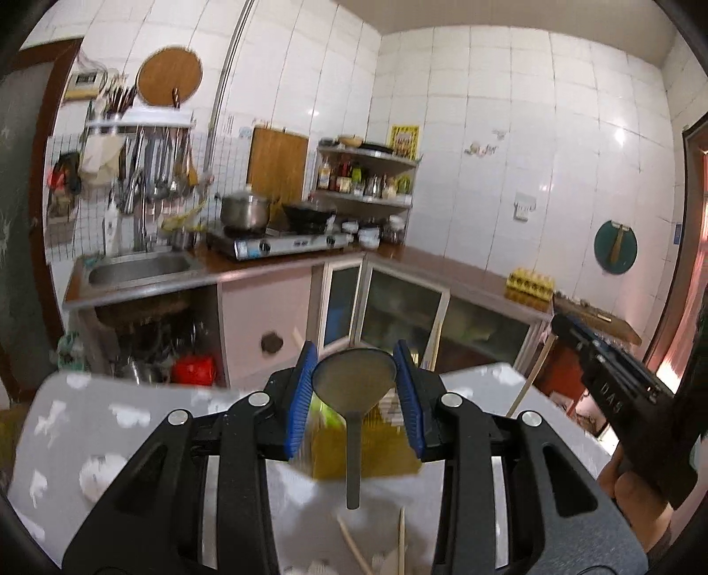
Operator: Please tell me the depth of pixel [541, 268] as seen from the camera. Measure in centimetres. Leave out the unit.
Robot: 147.4
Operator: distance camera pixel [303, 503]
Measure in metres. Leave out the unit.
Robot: 0.254
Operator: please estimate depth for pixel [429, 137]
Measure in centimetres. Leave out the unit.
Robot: 179.6
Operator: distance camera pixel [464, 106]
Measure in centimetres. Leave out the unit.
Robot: 156.7
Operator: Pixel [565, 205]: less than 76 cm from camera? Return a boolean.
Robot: false
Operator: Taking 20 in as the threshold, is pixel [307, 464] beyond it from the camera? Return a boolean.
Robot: false
